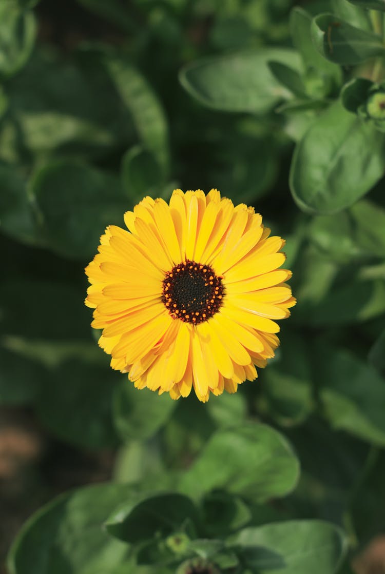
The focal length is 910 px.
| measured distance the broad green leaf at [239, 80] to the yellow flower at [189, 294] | 8.8 cm |
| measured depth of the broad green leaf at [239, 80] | 30.3 cm |
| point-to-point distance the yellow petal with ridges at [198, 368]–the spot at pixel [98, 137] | 14.3 cm |
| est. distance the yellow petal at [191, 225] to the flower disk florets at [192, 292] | 2.2 cm |
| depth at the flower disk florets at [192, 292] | 25.5 cm |
